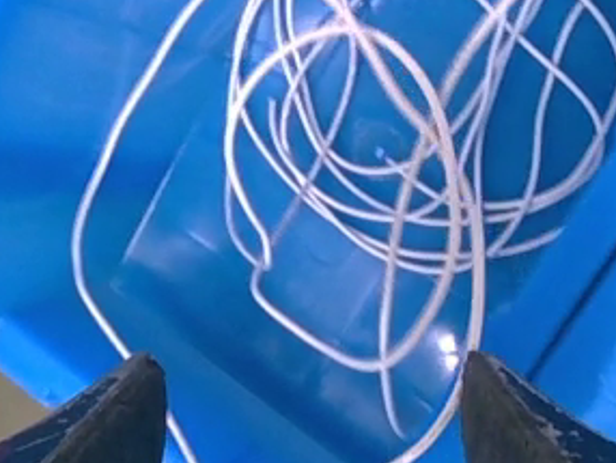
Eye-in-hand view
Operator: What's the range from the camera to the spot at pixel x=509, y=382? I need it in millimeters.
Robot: 125 millimeters
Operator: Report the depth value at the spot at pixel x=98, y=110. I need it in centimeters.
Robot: 24.5 centimeters
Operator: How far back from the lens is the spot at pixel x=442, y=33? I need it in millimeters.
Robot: 258 millimeters
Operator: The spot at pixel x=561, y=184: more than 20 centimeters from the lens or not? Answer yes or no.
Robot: yes
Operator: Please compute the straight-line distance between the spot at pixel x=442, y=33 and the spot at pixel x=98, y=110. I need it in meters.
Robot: 0.105 meters
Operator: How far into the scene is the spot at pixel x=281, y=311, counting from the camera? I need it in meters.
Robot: 0.282 meters
